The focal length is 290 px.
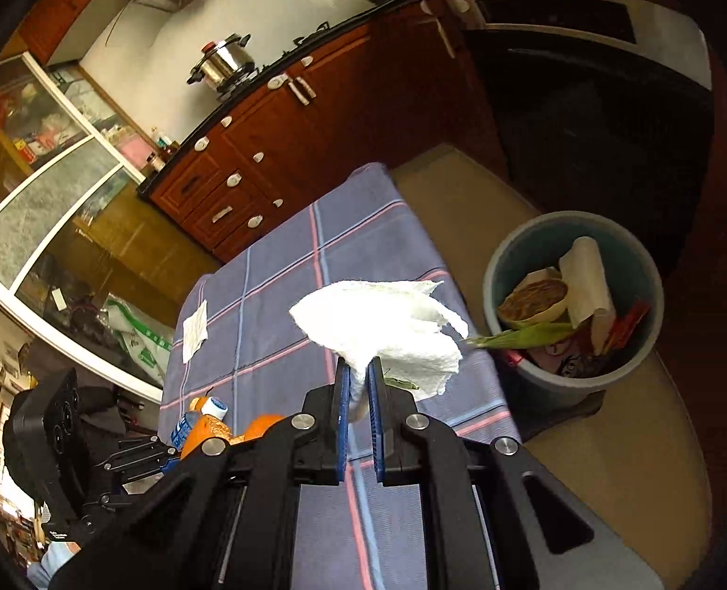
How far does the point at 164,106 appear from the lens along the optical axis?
108.4cm

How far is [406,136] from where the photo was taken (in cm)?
111.5

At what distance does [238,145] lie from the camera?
98.4 cm

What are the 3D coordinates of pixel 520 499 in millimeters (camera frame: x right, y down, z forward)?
(36, 47, 46)

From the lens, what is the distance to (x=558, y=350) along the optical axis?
0.330 metres

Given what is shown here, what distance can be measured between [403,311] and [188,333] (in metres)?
0.559

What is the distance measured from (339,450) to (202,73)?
58.21 inches

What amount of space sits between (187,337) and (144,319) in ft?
2.102

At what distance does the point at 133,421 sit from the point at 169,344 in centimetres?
121.0

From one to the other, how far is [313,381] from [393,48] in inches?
46.40

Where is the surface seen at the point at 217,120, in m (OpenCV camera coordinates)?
(-0.574, -0.691, 0.879)

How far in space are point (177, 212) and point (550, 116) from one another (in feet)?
4.707

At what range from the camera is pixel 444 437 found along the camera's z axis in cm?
7.0

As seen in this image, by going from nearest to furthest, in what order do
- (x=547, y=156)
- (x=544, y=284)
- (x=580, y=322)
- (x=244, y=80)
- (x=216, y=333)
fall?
(x=580, y=322)
(x=544, y=284)
(x=216, y=333)
(x=547, y=156)
(x=244, y=80)

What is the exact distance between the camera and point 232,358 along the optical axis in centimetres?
41.0

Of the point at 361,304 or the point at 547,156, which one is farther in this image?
the point at 547,156

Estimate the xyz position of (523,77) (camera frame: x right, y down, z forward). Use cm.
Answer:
(32.6, -43.9, 38.8)

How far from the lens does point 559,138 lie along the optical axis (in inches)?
16.85

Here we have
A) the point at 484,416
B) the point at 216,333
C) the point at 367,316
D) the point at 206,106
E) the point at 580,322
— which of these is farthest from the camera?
the point at 206,106

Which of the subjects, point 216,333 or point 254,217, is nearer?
point 216,333

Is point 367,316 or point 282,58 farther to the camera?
point 282,58

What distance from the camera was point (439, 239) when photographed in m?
0.966

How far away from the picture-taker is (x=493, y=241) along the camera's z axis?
0.844m
